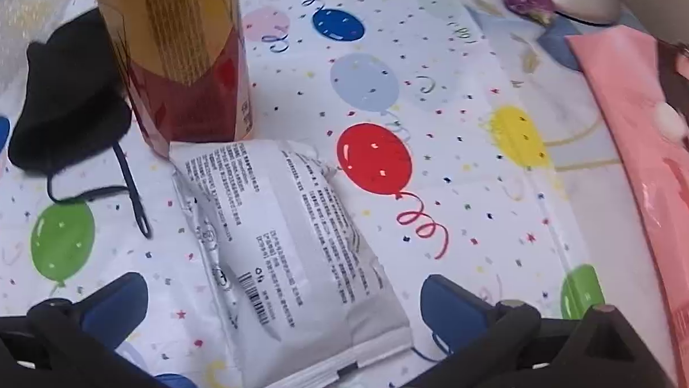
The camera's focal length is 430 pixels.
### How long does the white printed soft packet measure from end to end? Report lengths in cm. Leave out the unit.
11.1

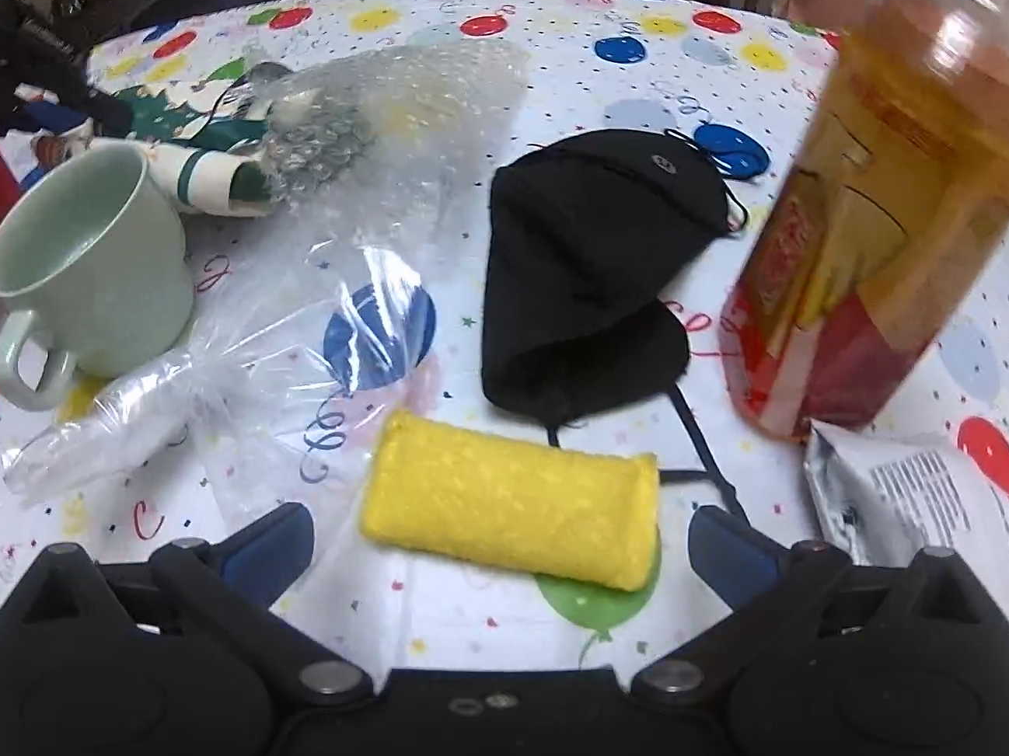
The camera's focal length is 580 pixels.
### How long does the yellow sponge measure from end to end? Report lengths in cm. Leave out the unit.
8.8

